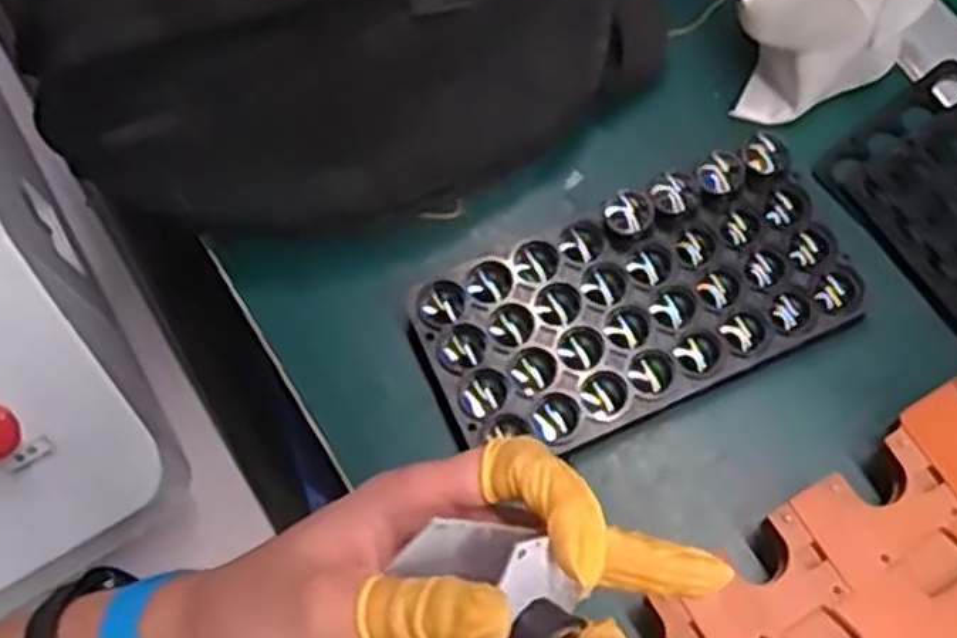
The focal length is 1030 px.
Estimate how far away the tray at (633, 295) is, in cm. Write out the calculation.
Endpoints: (439, 399), (822, 222)
True size ≈ 19.4 cm
Size in the image = √((822 − 439)² + (399 − 222)²) = 422 px
Depth = focal length × true size / size in the image = 1030 × 19.4 / 422 = 47.4 cm
